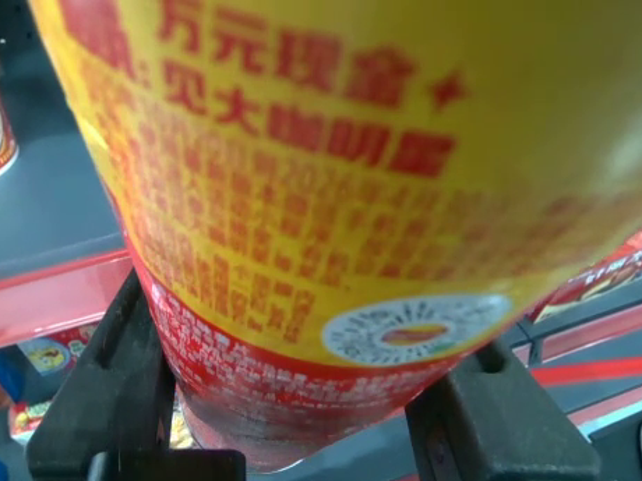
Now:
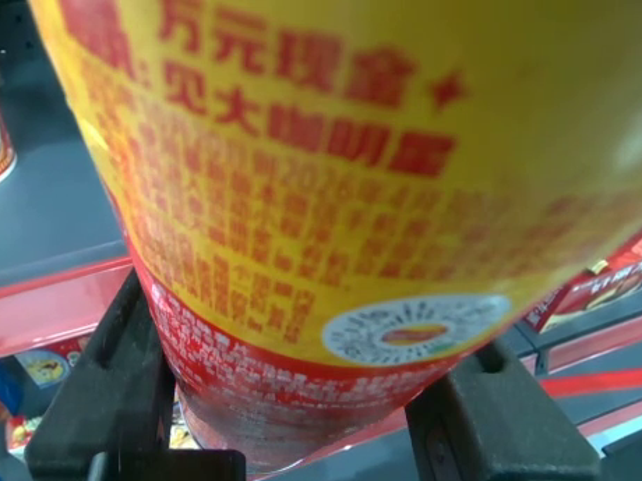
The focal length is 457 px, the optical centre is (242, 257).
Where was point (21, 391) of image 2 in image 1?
[23, 378]
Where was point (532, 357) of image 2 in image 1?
[526, 347]
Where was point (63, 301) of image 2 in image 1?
[66, 292]
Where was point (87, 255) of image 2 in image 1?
[89, 247]
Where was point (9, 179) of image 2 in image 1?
[11, 170]
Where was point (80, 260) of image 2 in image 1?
[82, 251]
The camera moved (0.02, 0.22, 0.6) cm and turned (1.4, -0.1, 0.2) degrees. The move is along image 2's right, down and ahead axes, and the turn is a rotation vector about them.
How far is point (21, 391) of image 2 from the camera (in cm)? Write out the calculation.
Same point in image 1: (23, 378)
Lens distortion: small
Without the rotation = (23, 378) rotated by (-1.4, 0.1, -0.2) degrees = (23, 391)
Shift in x = 23 - 21 = 2 px, too small to triangulate
Depth by eye ≈ 61.5 cm
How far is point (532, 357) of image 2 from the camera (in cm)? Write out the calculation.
Same point in image 1: (526, 347)
Lens distortion: small
Without the rotation = (526, 347) rotated by (-1.4, 0.1, -0.2) degrees = (529, 358)
Shift in x = 529 - 532 = -3 px, too small to triangulate
Depth by eye ≈ 66.1 cm
